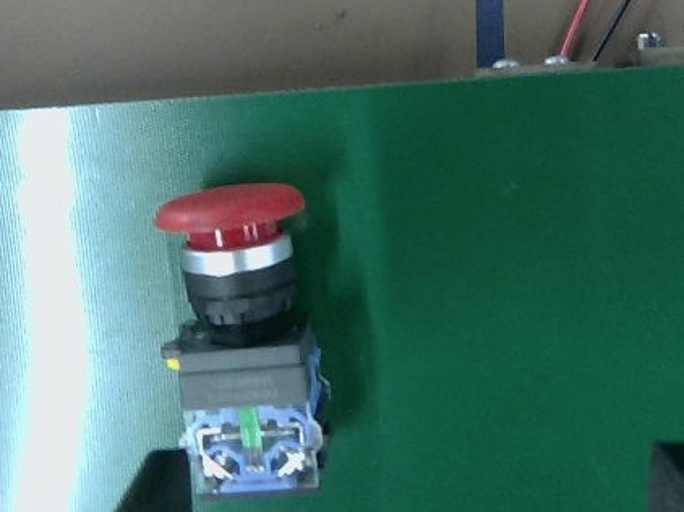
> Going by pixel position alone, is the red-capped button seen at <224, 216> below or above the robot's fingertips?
above
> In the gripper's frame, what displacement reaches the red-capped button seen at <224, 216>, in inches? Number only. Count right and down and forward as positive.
[-1.9, -1.8, 1.8]
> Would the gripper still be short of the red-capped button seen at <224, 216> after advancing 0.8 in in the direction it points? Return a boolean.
true
